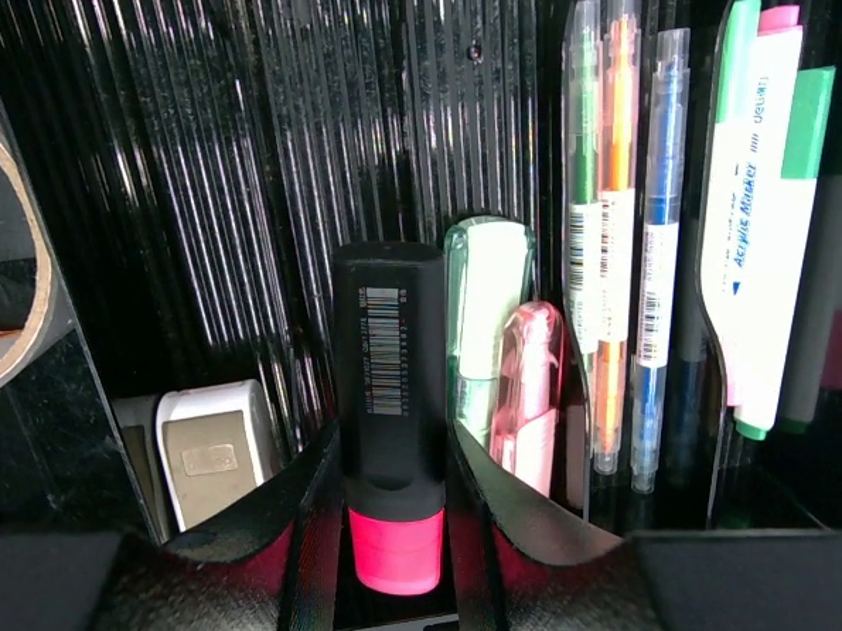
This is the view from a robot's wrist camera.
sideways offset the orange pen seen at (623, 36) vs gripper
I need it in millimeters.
Best guess: 61 mm right.
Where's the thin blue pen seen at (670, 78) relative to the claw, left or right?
My answer: right.
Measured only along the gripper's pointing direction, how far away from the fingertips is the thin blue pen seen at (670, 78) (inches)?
The thin blue pen seen at (670, 78) is 2.9 in ahead.
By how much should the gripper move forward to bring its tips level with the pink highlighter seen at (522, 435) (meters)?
0.011 m forward.
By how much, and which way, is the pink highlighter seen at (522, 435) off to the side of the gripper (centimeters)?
4.1 cm right to line up with the pink highlighter seen at (522, 435).
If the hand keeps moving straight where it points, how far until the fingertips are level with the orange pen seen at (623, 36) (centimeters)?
Roughly 7.7 cm.
